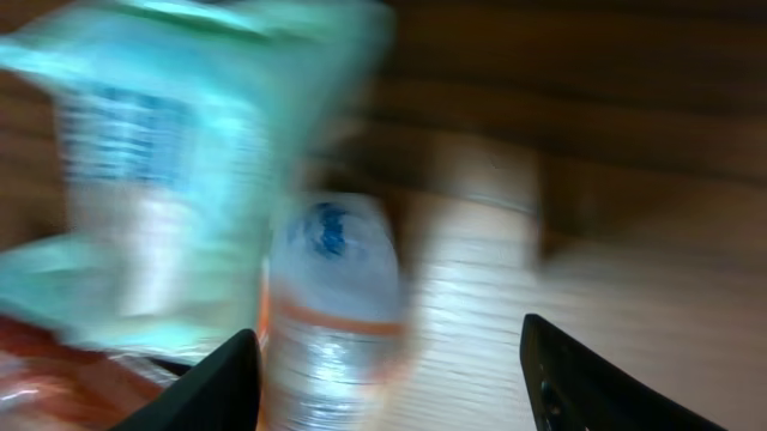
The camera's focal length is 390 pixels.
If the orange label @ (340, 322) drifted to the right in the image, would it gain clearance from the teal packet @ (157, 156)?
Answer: yes
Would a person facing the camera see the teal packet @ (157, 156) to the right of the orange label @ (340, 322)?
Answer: yes
